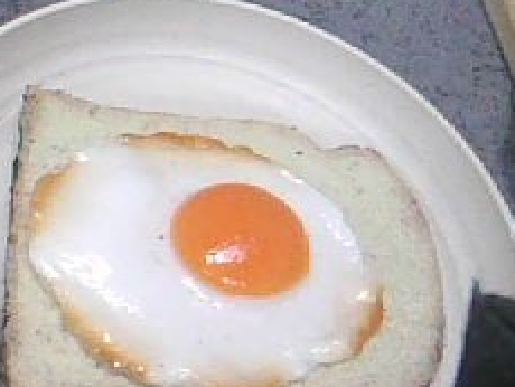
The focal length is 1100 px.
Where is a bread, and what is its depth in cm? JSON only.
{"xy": [50, 376], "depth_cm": 29.4}
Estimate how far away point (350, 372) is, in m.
0.312
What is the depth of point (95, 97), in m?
0.372
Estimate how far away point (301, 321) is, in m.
0.314
